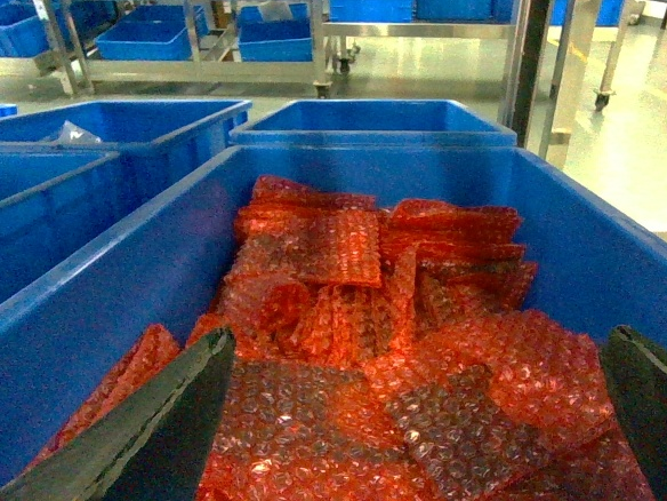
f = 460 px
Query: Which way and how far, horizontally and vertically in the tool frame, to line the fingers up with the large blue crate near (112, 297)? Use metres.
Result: 0.162m to the left, 0.094m down
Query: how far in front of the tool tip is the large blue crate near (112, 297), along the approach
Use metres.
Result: 0.133m
